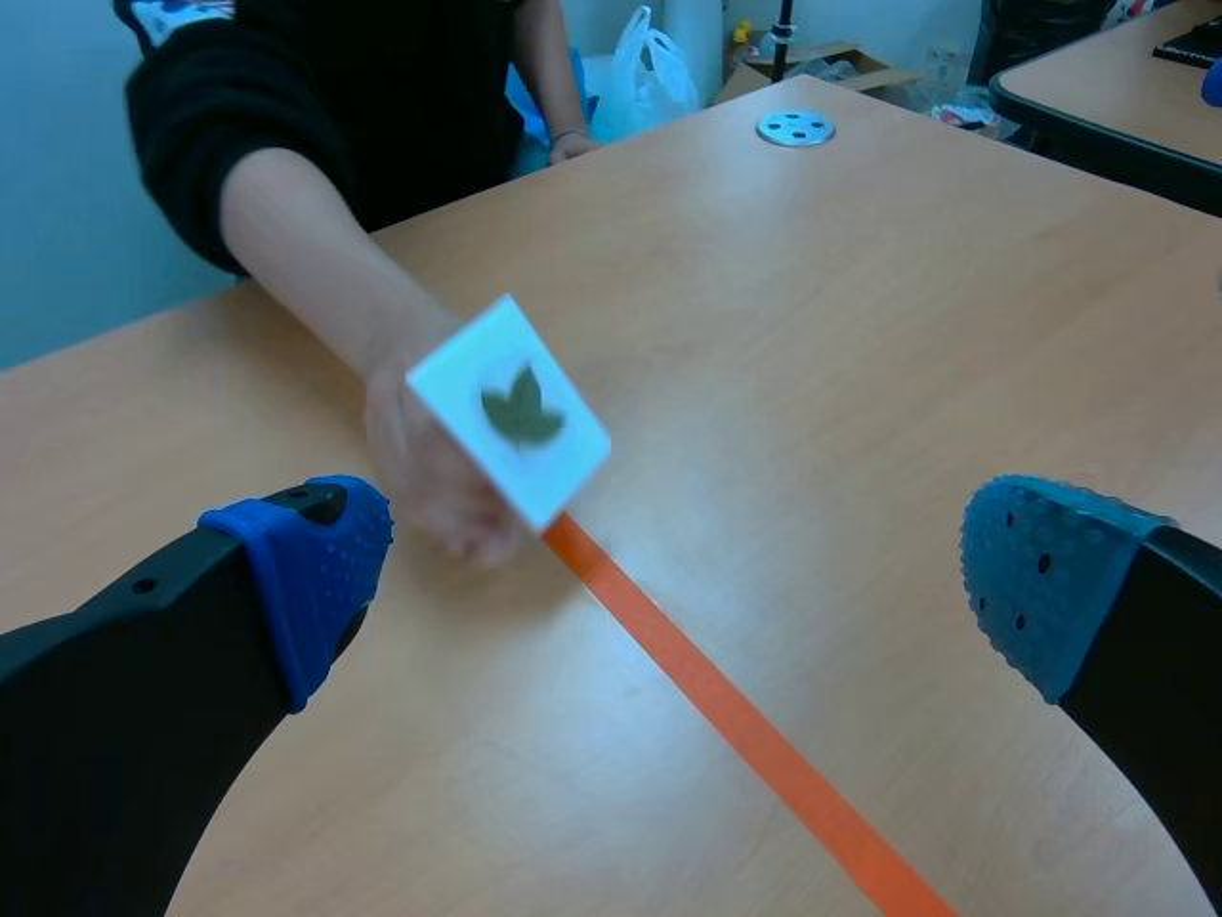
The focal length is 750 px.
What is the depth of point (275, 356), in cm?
51.5
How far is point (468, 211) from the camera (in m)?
0.649
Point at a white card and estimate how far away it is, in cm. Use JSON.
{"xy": [493, 383], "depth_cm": 33.0}
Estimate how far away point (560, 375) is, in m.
0.354
